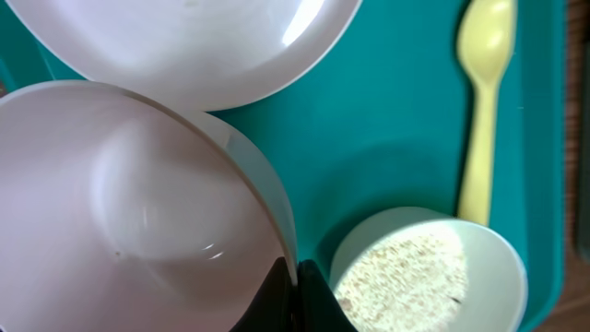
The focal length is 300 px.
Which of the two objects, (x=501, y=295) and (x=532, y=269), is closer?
(x=501, y=295)

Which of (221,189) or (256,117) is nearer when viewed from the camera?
(221,189)

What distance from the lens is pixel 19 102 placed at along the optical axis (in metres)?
0.10

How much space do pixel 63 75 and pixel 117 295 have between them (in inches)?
4.98

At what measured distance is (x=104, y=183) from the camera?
0.14 metres

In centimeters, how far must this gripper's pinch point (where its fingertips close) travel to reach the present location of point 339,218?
11.3

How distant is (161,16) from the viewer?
161mm

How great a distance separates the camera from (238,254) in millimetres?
143

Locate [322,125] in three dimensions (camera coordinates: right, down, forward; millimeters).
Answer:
(16, -26, 187)

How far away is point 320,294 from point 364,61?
0.485ft

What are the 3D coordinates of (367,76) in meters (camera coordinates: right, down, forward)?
(0.043, -0.055, 0.181)

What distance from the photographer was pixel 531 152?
0.651 feet

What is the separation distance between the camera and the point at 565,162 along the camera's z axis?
0.689ft

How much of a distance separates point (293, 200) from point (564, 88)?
7.59 inches

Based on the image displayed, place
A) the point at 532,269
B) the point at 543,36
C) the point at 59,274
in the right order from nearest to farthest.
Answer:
the point at 59,274 < the point at 543,36 < the point at 532,269

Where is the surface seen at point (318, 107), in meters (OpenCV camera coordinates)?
(0.014, -0.036, 0.184)

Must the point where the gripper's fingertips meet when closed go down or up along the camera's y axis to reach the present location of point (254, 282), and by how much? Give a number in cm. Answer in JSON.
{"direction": "down", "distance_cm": 1.9}

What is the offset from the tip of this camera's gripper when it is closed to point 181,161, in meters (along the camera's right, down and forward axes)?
(-0.051, -0.036, 0.040)

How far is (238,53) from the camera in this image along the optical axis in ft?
0.56

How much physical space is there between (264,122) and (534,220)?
20.3 cm

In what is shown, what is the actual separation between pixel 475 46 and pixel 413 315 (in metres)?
0.18

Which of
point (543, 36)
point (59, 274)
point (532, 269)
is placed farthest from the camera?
point (532, 269)

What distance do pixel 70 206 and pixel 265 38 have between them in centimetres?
12.7

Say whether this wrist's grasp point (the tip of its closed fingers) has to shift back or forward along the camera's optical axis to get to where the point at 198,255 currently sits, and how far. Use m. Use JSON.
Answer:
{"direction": "forward", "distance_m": 0.053}

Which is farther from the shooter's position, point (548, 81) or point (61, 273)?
point (548, 81)

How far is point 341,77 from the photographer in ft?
0.59

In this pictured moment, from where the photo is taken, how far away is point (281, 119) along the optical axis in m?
0.18
